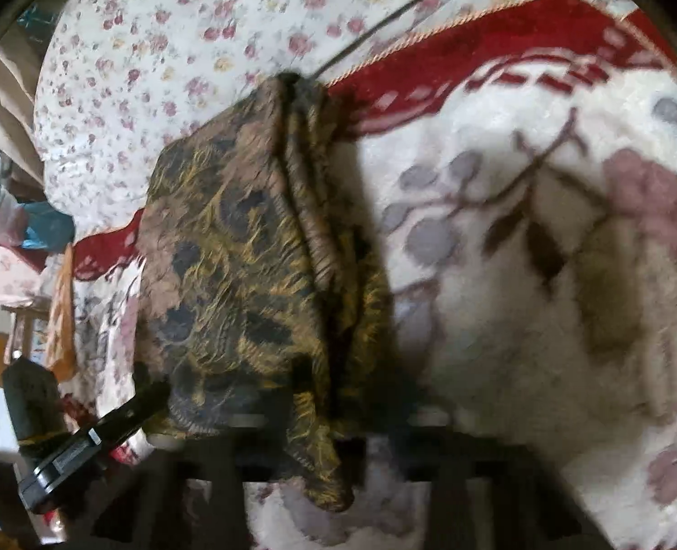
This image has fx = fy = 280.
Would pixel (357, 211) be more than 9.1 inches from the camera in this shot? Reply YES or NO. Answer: NO.
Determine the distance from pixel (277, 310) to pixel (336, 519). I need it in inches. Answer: 4.6
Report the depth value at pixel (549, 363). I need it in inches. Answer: 3.1
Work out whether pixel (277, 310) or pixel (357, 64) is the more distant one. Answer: pixel (357, 64)
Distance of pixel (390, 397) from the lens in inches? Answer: 4.6
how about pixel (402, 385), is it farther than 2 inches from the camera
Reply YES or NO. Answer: YES.
